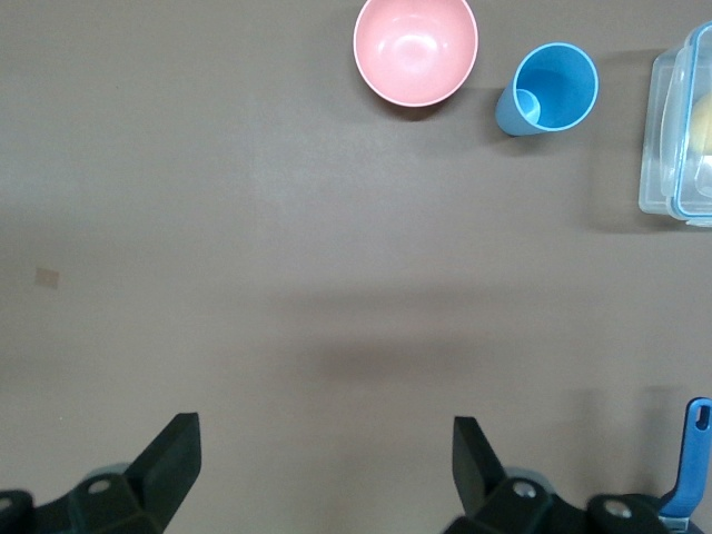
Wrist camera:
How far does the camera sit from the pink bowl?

50.6 cm

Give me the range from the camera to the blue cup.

48.3 cm

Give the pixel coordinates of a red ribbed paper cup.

I can't answer that: there isn't a red ribbed paper cup in the photo.

